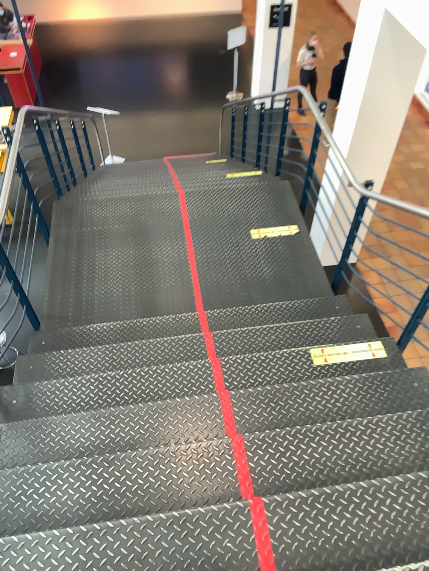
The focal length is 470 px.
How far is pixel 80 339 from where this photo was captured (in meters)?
3.02

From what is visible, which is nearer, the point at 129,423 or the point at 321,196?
the point at 129,423

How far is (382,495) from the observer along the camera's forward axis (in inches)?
64.4

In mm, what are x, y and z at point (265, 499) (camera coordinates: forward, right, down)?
(1639, 182, 765)

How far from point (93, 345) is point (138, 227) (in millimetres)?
1404

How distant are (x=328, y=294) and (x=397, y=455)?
66.4 inches

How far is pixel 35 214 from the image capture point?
3.60 metres

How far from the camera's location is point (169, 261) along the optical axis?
3.75 m

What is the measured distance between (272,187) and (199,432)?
115 inches

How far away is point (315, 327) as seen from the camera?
9.63 feet

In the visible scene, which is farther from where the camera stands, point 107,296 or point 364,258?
point 107,296

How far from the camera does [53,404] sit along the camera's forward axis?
236 centimetres

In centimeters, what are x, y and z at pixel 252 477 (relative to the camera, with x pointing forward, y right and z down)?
(181, 15, 76)

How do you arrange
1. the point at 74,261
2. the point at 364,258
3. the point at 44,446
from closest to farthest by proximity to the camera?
the point at 44,446 → the point at 364,258 → the point at 74,261

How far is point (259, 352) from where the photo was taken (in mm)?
2682

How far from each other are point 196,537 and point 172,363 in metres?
1.18

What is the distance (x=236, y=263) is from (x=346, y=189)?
1.01 metres

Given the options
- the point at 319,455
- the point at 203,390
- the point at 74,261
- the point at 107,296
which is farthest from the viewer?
the point at 74,261

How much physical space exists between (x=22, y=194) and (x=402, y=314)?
2695 millimetres

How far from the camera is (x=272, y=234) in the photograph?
3867mm

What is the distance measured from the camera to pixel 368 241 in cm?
304

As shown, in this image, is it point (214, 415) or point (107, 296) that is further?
point (107, 296)

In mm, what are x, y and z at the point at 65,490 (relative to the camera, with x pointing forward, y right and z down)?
(1774, -559, 795)
